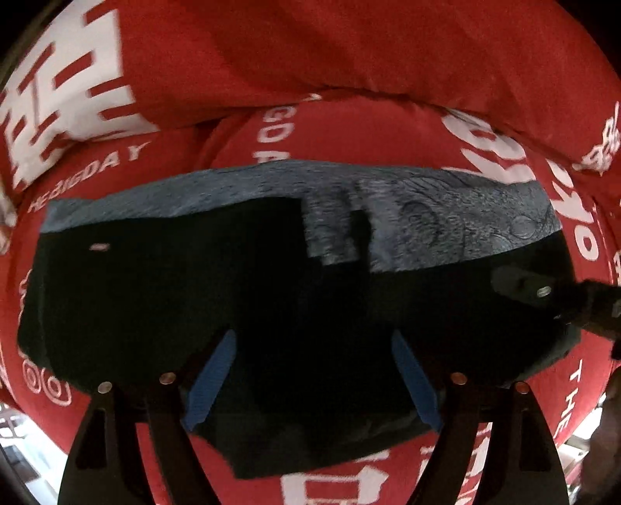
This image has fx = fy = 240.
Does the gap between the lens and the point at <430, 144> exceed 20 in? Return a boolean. False
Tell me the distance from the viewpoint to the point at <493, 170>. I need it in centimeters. 19.6
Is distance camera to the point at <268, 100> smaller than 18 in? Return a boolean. True
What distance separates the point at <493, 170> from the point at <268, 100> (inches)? 10.2
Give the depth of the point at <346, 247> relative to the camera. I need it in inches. 5.3
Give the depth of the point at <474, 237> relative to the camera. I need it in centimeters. 12.4
